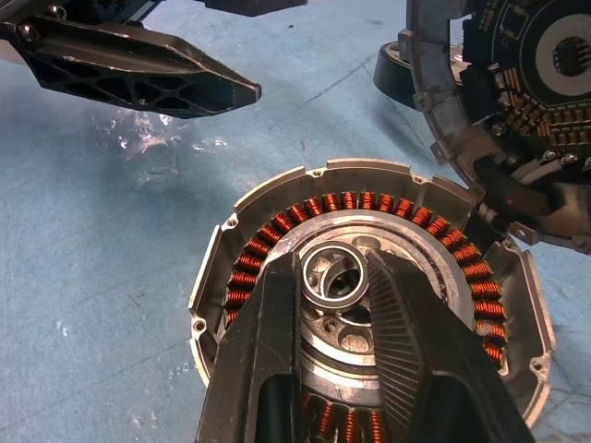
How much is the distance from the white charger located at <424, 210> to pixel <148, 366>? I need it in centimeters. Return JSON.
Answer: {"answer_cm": null}
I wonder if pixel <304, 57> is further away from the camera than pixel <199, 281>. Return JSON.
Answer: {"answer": true}
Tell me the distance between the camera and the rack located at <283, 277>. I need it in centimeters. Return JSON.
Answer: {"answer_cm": null}
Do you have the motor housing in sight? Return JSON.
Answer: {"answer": true}
